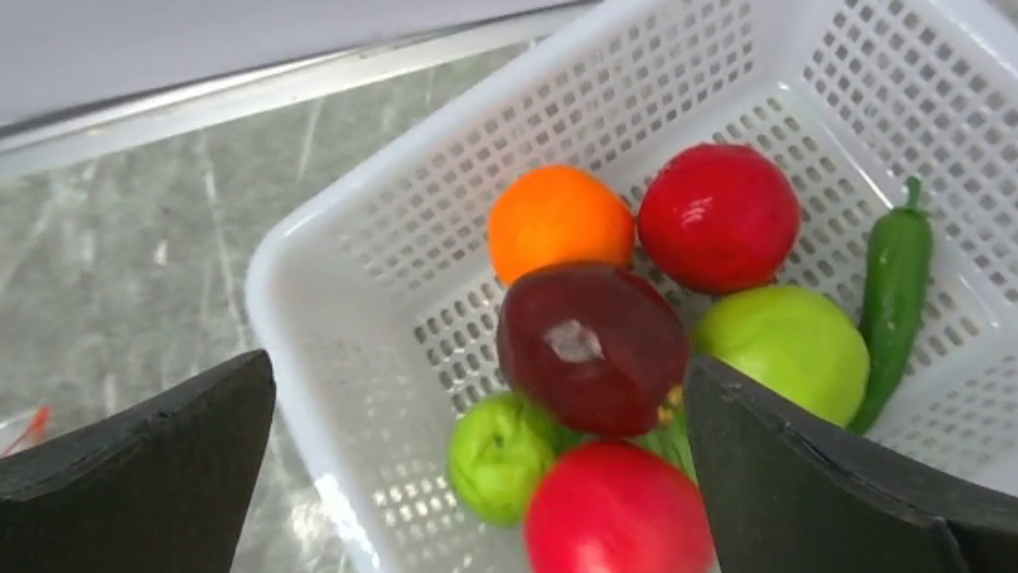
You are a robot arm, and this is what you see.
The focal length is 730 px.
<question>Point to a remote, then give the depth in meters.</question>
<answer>I don't see the remote anywhere in the frame.</answer>
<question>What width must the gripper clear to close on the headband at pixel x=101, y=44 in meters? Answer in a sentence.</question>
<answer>This photo doesn't show any headband.</answer>
